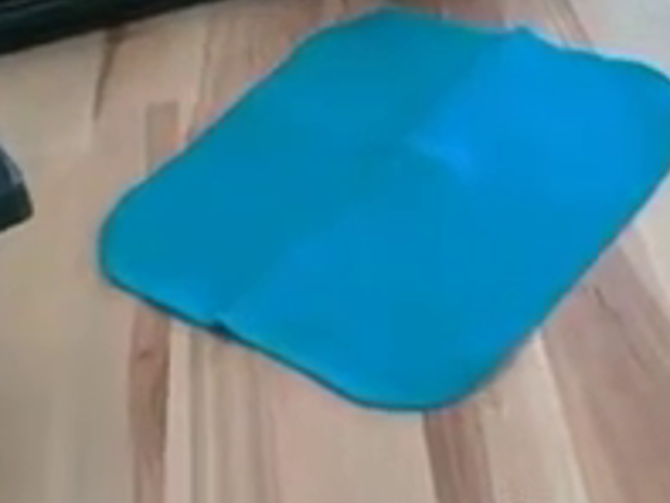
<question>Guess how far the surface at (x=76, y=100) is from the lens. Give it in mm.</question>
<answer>It's 549 mm away.</answer>
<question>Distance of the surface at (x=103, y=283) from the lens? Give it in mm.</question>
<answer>About 441 mm from the camera.</answer>
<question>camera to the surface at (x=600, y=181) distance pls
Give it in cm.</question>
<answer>That's 42.2 cm.</answer>
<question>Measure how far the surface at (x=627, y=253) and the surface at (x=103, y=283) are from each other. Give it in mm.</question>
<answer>Estimated: 201 mm.</answer>
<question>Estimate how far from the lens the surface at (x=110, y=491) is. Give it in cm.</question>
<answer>36.0 cm.</answer>
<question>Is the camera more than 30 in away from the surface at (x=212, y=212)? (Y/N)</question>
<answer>N</answer>
